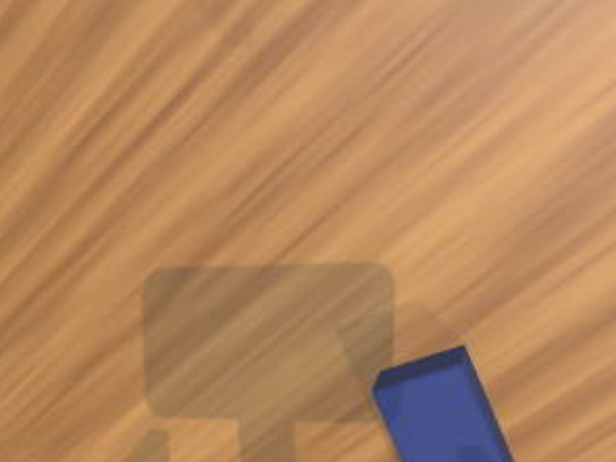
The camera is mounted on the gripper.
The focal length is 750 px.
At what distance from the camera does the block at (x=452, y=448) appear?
0.194 metres, roughly.
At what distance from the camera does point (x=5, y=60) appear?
0.222 metres, roughly.
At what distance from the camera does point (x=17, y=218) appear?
0.232 metres, roughly.
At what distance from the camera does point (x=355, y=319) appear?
0.210 metres, roughly.
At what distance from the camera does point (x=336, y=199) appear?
0.205 metres, roughly.
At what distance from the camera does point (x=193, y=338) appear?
0.225 metres, roughly.
